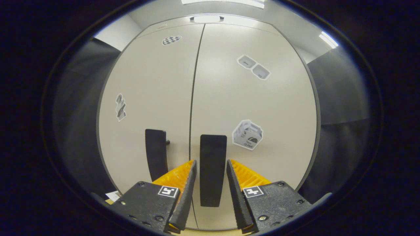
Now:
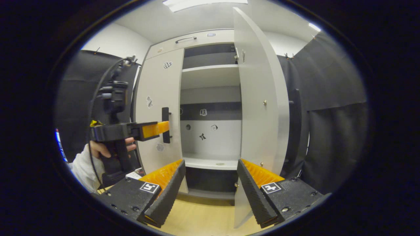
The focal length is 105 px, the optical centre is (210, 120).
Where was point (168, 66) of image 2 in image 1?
[173, 41]
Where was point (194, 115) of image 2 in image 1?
hidden
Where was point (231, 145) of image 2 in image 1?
hidden
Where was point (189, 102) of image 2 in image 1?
hidden
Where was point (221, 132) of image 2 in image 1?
hidden
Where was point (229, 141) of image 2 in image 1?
hidden
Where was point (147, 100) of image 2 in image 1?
[117, 102]
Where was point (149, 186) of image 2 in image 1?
on the gripper
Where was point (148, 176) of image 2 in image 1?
on the gripper
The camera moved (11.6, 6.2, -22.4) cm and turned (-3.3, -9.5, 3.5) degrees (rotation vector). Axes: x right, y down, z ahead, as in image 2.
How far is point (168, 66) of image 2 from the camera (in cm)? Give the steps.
Same point in image 1: (173, 41)
Lens distortion: too large to triangulate
Depth by eye ~ 38.9 cm
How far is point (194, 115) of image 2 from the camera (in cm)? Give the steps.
Same point in image 1: hidden, so can't triangulate
Depth by eye ~ 61.6 cm
